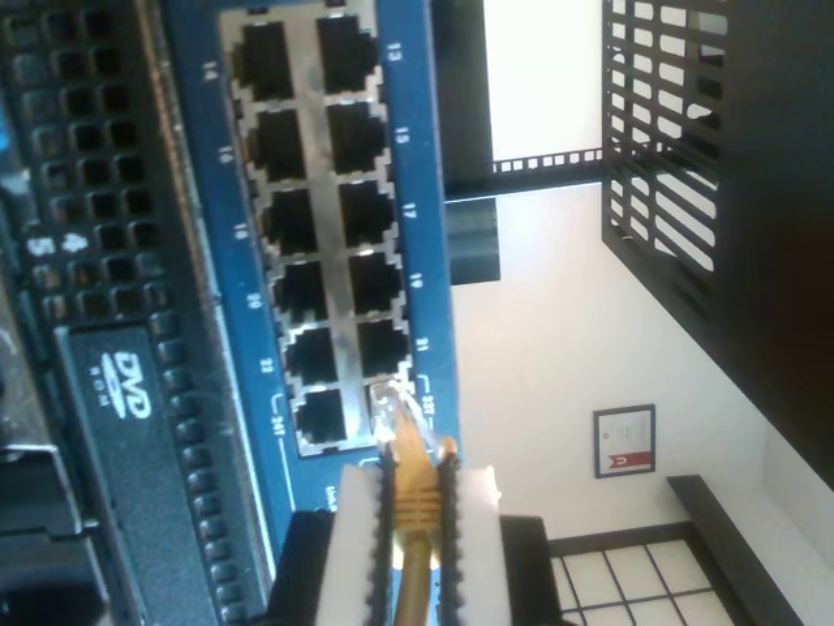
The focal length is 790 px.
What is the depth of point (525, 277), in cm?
333.5
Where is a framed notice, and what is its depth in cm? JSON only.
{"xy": [624, 440], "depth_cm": 402.0}
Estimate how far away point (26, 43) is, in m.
0.122
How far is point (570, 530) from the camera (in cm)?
406.2
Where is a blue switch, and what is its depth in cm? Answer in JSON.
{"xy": [430, 197], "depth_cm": 14.9}
